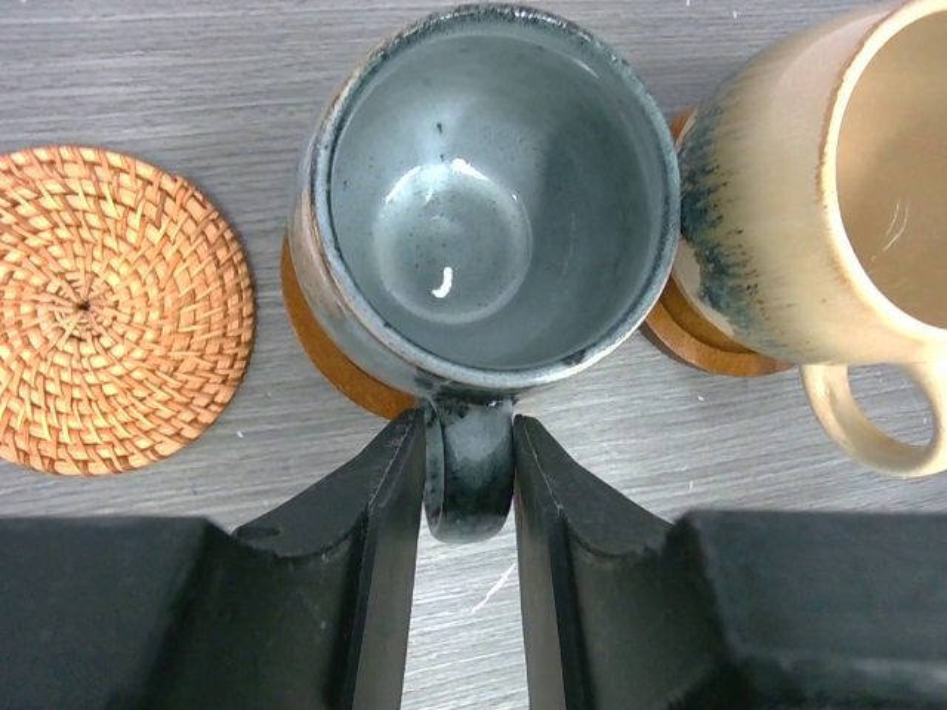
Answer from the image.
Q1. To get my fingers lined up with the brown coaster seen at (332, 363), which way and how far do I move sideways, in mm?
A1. left 46 mm

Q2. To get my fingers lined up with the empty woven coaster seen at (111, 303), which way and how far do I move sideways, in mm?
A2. left 116 mm

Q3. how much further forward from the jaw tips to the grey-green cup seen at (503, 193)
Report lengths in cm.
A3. 4.1 cm

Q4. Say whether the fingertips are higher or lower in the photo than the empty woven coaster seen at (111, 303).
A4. lower

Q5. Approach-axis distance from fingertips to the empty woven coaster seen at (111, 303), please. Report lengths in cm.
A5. 5.1 cm

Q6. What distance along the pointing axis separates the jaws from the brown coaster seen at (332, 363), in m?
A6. 0.041 m

